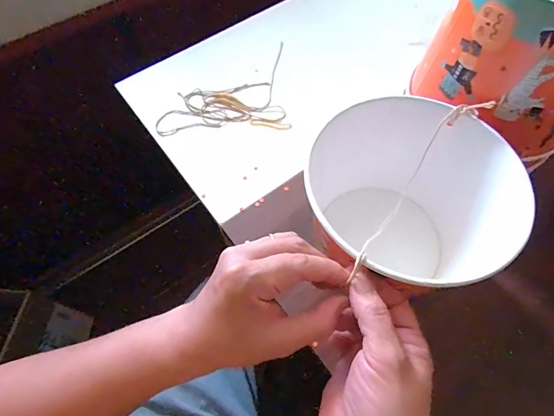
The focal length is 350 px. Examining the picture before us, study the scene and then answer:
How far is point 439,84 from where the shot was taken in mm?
322

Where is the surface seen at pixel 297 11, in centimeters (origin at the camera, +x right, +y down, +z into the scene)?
(3.5, -33.1, 59.1)

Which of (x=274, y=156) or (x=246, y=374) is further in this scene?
(x=246, y=374)

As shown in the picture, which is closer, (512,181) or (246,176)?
(512,181)

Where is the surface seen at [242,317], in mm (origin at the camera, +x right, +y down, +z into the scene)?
(-21, 67, 215)

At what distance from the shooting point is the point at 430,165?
0.335m

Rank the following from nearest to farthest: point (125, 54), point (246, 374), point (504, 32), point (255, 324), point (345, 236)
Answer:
point (255, 324), point (504, 32), point (345, 236), point (246, 374), point (125, 54)

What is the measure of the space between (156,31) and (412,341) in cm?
86.0

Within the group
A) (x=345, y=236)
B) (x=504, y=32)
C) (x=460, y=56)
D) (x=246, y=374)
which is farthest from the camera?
(x=246, y=374)

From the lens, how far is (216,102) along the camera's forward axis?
0.495 m

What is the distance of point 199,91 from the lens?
1.645 feet

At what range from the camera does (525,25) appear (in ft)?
0.797

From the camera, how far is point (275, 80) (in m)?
0.509

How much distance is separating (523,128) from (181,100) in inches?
16.10

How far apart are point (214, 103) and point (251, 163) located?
0.120 meters

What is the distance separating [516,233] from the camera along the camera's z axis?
25.1 centimetres

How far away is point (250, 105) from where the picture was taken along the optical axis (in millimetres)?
487

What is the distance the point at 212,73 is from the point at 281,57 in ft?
0.357

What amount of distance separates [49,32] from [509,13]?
2.480ft

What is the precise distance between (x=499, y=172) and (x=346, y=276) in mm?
160

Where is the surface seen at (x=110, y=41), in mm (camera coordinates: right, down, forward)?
(-366, -366, 770)

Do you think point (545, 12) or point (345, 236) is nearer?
point (545, 12)

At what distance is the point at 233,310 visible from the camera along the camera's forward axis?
0.703 ft
